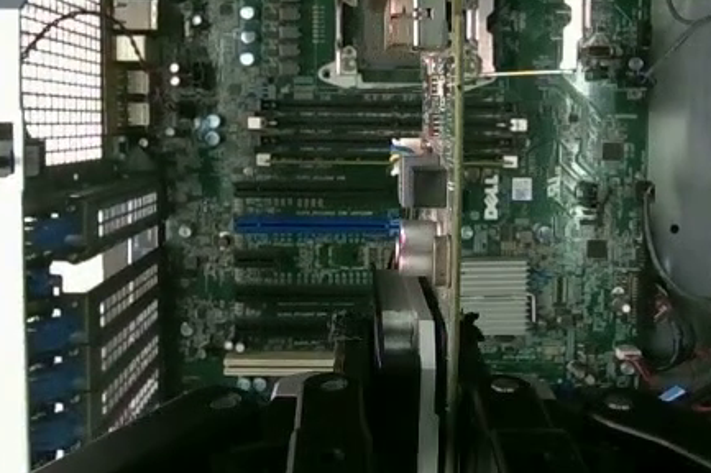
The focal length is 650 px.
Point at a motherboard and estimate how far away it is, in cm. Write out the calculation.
Position in the image: (283, 101)
Edges: (119, 132), (646, 132)
Size in the image = 646 − 119 = 527 px
True size ≈ 30.4 cm
Distance = focal length × true size / size in the image = 650 × 30.4 / 527 = 37.5 cm
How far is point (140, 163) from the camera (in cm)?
36.9
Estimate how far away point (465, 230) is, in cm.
37.8
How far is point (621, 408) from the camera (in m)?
0.10
